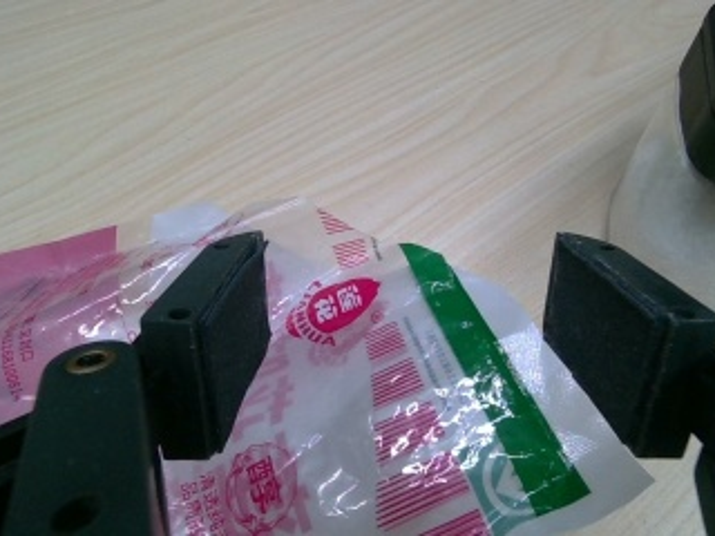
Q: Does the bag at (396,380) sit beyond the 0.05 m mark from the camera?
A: Yep
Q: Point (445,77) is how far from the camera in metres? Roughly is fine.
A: 0.27
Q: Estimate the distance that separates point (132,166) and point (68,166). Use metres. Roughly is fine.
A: 0.03
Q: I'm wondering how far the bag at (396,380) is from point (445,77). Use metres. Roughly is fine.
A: 0.21
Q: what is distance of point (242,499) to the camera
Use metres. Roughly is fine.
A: 0.12
